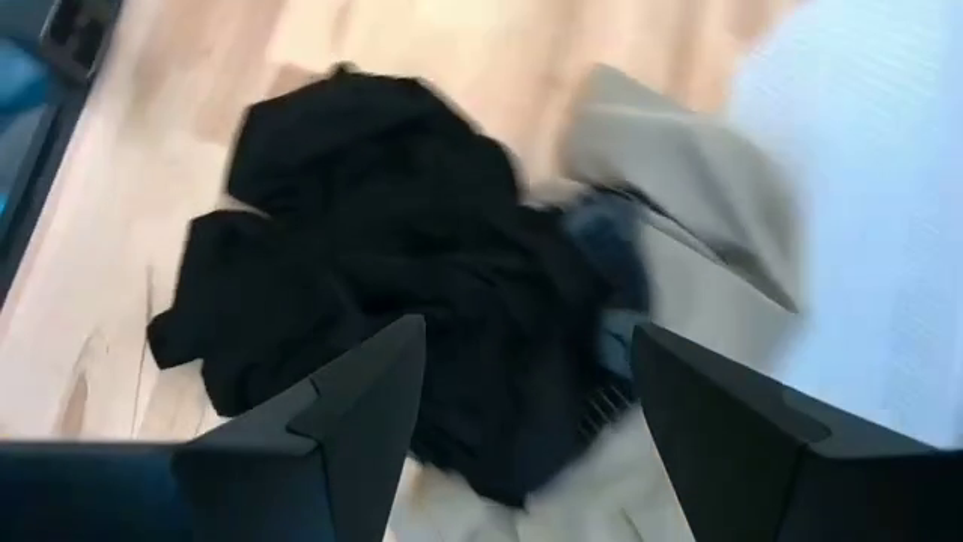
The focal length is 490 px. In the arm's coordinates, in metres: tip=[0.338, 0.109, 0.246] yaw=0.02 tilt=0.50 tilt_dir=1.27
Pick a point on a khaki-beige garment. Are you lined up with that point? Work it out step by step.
Khaki-beige garment: at (685, 190)
Going straight down, the gripper lands at: (444, 338)
Offset right in the image ≈ 0.158 m
Offset up in the image ≈ 0.098 m
Image right, in the arm's axes = (cos(yaw), sin(yaw)) = (cos(0.02), sin(0.02)) = (1.000, 0.020)
Image up, in the arm's axes = (-sin(yaw), cos(yaw)) = (-0.020, 1.000)
Move = offset right × image right + offset up × image up = 0.158 × (1.000, 0.020) + 0.098 × (-0.020, 1.000) = (0.156, 0.101) m
Target = tip + move = (0.338, 0.109) + (0.156, 0.101) = (0.494, 0.210) m
Length of the move = √(0.156² + 0.101²) = 0.186 m
Lined up (within 0.02 m)? 0.186 ≥ 0.02, so no
